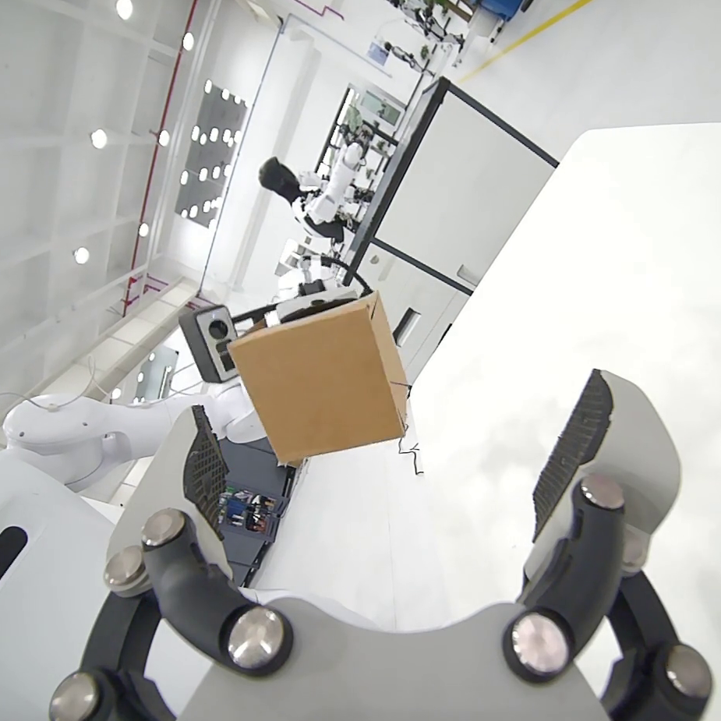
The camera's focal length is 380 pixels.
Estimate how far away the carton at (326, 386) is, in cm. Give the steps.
Real span ≈ 7.8 cm
Opposite edges: (304, 318), (346, 448)
Span in pixels = √((346 − 304)² + (448 − 318)²) = 137 px
Depth = focal length × real span / span in pixels = 380 × 7.8 / 137 = 21.6 cm
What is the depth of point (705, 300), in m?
0.30
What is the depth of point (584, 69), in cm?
211.9
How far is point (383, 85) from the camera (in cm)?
511.2
